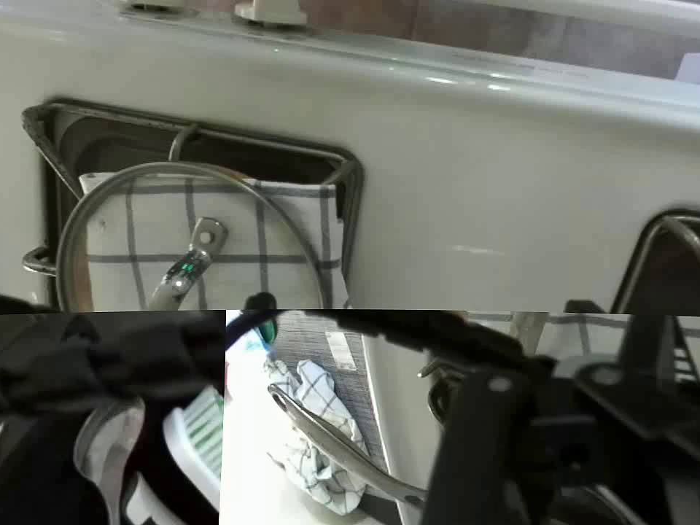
Give the pixel coordinates of a white grey-checked cloth. Write "null" for anything that's not in the picture.

(316, 211)

